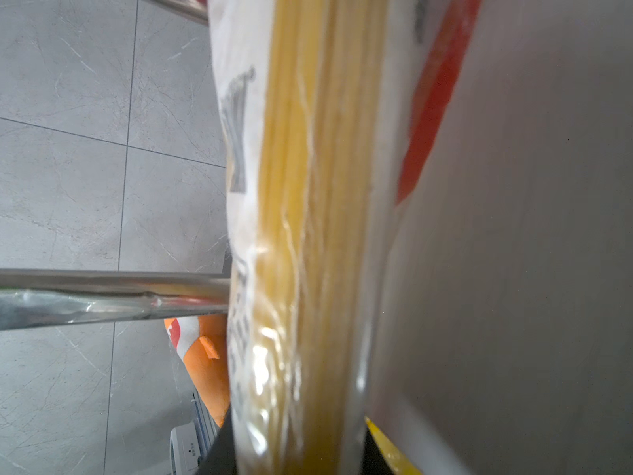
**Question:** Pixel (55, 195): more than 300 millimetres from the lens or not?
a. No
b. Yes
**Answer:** b.

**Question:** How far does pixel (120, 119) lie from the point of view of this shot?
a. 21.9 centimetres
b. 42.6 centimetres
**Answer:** b.

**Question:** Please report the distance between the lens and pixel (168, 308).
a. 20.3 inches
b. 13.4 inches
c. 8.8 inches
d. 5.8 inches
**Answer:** d.

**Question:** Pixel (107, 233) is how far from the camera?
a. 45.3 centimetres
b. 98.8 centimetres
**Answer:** a.

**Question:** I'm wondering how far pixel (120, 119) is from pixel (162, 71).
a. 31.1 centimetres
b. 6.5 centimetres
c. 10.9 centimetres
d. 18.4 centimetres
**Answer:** c.

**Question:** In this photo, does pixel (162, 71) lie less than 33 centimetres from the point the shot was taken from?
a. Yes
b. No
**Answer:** b.

